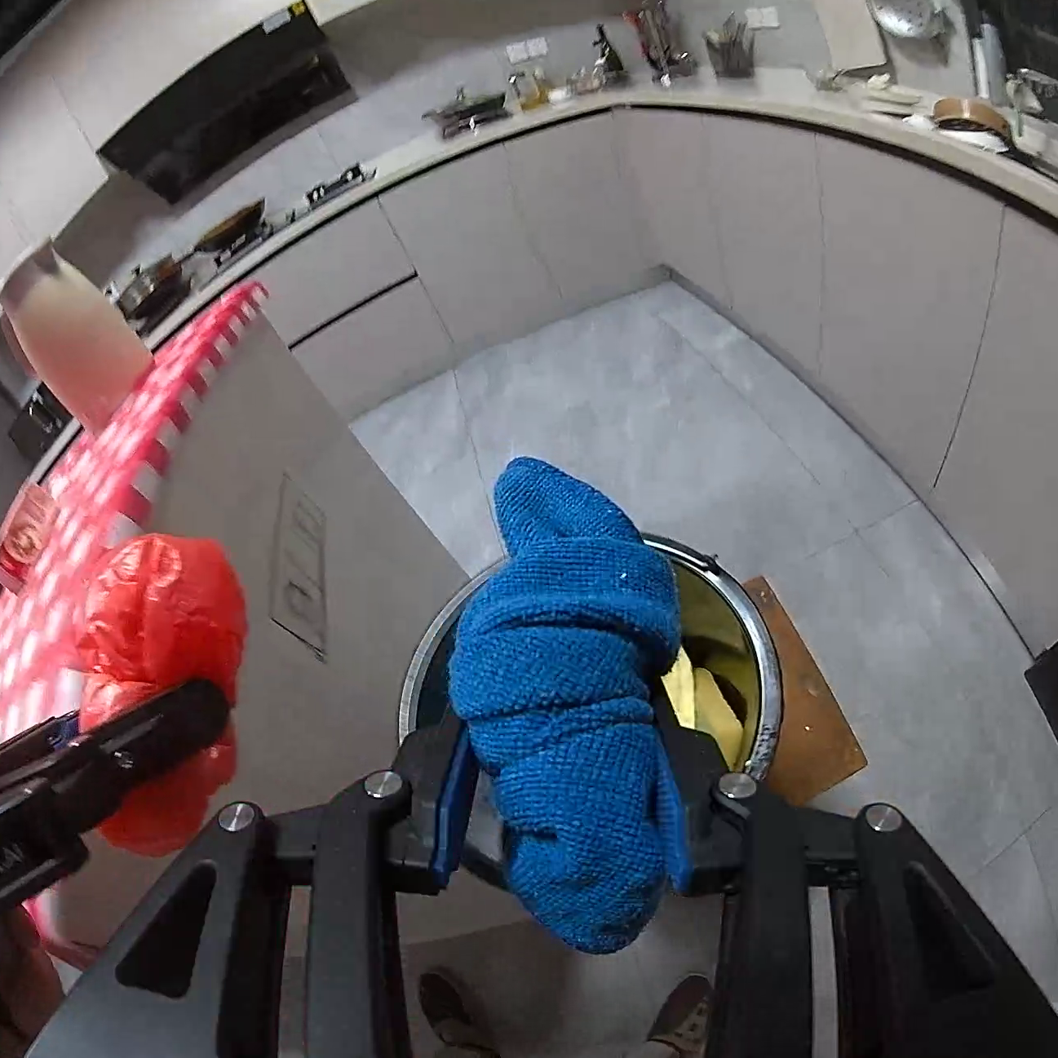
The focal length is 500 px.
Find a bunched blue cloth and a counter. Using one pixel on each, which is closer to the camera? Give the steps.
Bunched blue cloth: at (568, 675), depth ≈ 9.2 cm
Counter: at (837, 243), depth ≈ 76.4 cm
Depths: 9.2 < 76.4
Closer to the camera: bunched blue cloth
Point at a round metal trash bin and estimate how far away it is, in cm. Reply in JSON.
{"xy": [765, 675], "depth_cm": 26.1}
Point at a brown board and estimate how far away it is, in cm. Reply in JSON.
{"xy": [812, 700], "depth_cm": 46.0}
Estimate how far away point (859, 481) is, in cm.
104.8
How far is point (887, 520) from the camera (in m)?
0.972
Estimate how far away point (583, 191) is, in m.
1.381
